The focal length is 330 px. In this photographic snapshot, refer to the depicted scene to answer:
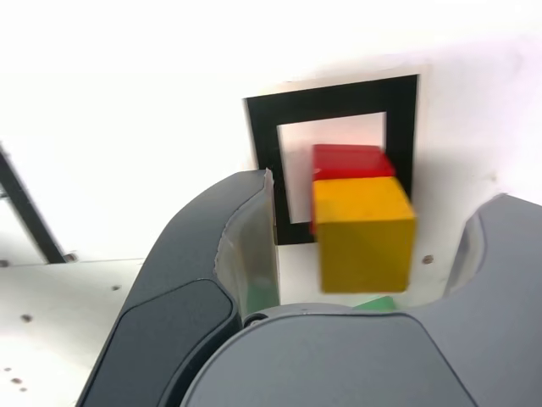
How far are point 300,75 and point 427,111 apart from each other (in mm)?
75

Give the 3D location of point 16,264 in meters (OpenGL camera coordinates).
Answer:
(-0.213, -0.052, -0.277)

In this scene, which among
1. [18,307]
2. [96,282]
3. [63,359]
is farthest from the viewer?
[63,359]

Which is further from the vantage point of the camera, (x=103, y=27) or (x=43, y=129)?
(x=43, y=129)

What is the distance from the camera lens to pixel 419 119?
190 mm

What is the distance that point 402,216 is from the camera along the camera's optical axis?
0.14 m

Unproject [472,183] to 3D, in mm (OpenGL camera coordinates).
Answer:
(129, 13, -206)

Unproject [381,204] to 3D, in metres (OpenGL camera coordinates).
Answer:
(0.051, 0.000, -0.149)

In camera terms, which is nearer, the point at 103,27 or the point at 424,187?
the point at 103,27

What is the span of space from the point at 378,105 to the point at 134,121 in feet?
0.48

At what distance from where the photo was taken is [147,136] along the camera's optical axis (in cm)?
21.0

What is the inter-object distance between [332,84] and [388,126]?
0.04 m

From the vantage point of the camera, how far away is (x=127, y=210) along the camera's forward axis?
0.784 feet

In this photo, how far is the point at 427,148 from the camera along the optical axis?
19.8 centimetres

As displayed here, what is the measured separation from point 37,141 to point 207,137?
0.12 metres

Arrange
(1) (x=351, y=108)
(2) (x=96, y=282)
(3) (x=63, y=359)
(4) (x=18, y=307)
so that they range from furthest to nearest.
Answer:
(3) (x=63, y=359), (4) (x=18, y=307), (2) (x=96, y=282), (1) (x=351, y=108)

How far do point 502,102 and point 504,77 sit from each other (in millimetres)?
13

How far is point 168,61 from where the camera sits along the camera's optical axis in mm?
187

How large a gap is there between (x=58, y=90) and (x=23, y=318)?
0.770ft

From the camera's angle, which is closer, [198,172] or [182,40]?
[182,40]

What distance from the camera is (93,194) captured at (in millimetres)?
235

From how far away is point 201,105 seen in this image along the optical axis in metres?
0.20

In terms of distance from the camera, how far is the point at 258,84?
18.9 cm
